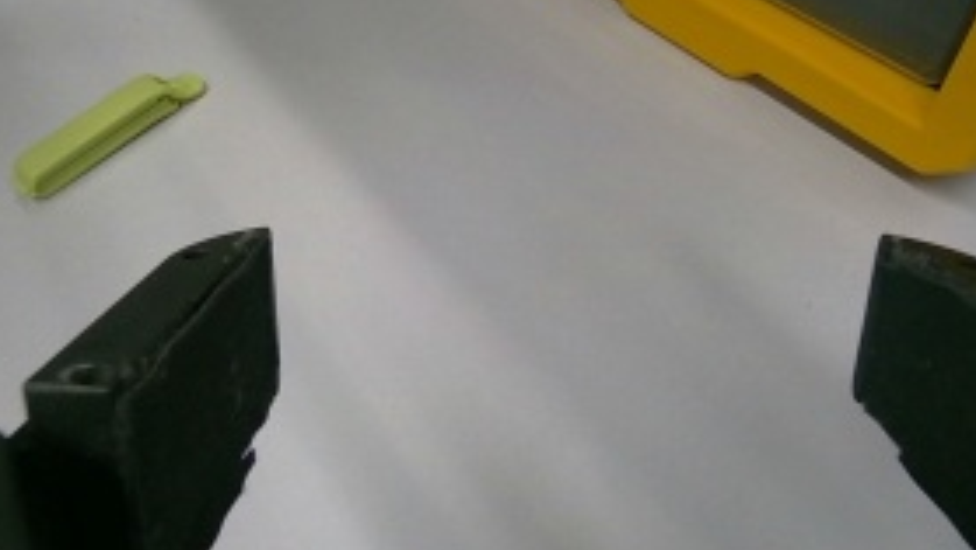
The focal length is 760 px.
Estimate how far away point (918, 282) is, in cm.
8.7
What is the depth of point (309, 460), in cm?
18.2
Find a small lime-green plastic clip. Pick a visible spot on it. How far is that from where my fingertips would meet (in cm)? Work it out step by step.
Where the fingertips would meet: pixel (551, 272), depth ≈ 11.2 cm
Small lime-green plastic clip: pixel (99, 131), depth ≈ 24.4 cm
Forward = object depth - fingertip depth = 24.4 - 11.2 = 13.2 cm
Right of the fingertips ≈ -13.5 cm
Down from the fingertips ≈ -3.6 cm
Total distance = sqrt(forward^2 + right^2 + down^2) = sqrt(13.2^2 + (-13.5)^2 + (-3.6)^2) = 19.2 cm
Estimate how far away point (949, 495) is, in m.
0.081
